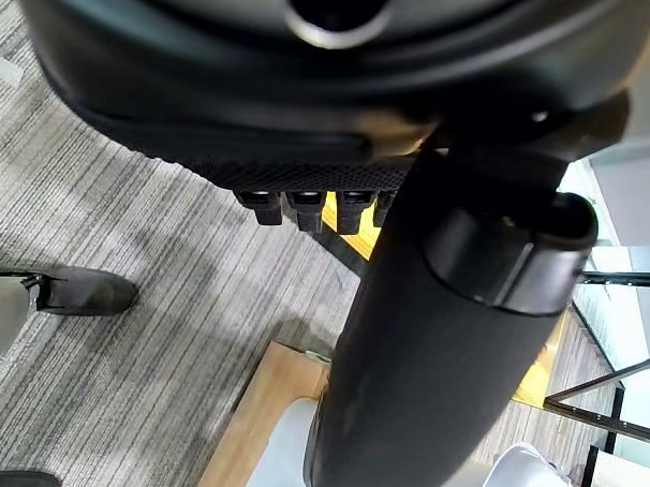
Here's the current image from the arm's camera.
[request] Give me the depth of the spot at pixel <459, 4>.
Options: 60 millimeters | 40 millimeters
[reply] 40 millimeters
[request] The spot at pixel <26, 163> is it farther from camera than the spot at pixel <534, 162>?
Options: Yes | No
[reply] Yes
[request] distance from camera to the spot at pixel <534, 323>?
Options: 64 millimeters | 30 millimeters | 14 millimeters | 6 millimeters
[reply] 64 millimeters
